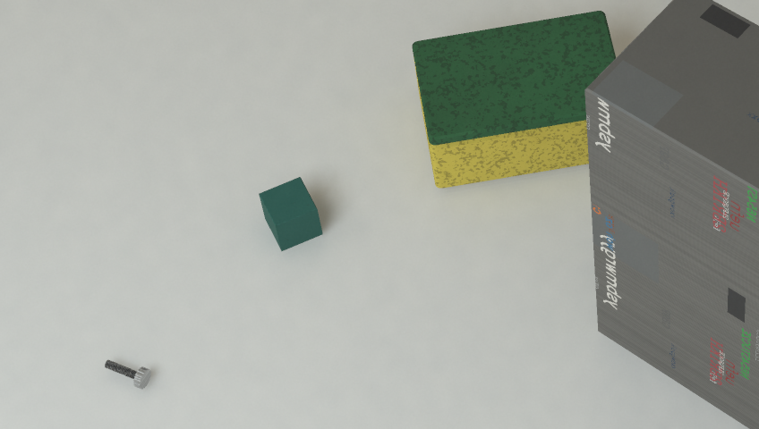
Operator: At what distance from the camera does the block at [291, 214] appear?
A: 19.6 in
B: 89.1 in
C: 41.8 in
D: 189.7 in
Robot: C: 41.8 in
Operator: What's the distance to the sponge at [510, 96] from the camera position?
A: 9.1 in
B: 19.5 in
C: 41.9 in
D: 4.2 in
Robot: C: 41.9 in
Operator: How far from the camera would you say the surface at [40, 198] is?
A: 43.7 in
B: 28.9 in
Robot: A: 43.7 in
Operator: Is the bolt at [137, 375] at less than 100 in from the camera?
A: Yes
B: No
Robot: A: Yes
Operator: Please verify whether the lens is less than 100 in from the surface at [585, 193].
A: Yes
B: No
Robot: A: Yes
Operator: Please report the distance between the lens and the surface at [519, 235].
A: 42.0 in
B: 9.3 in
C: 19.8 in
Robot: A: 42.0 in
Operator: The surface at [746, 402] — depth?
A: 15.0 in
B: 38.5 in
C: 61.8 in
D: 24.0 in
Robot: B: 38.5 in
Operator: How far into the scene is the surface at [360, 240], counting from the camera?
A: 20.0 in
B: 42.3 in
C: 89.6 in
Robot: B: 42.3 in
